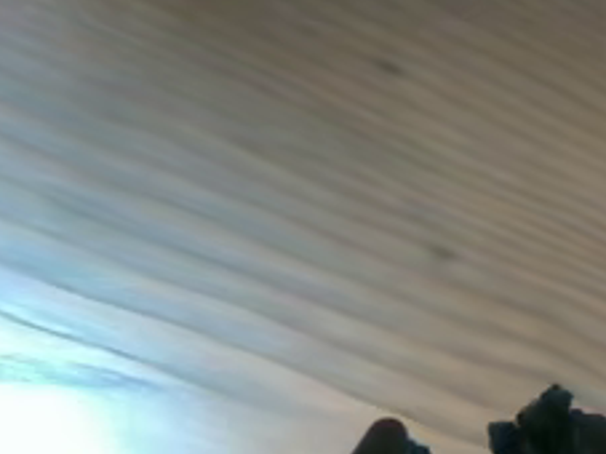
Query: Depth check: is pixel (x=484, y=367) in front of pixel (x=97, y=105) from the camera's point of view? Reply YES or NO.
Result: NO
Query: Range to pixel (x=588, y=76) (centimeters)?
Result: Somewhere near 21.8 centimetres.
Query: In this picture, how far from the camera is pixel (x=551, y=132) (centimeters)?
Result: The depth is 21.9 centimetres.
Query: camera to pixel (x=33, y=364) distance pls
Measure in centimeters.
Result: The depth is 20.4 centimetres.
Query: Determine whether pixel (x=383, y=30) is located at a distance greater than 8 centimetres from the camera. Reply YES or NO.
Result: YES
Query: Judging from the image, how far is pixel (x=511, y=166) from pixel (x=588, y=76) (centimeters)?
Result: Around 3.2 centimetres.
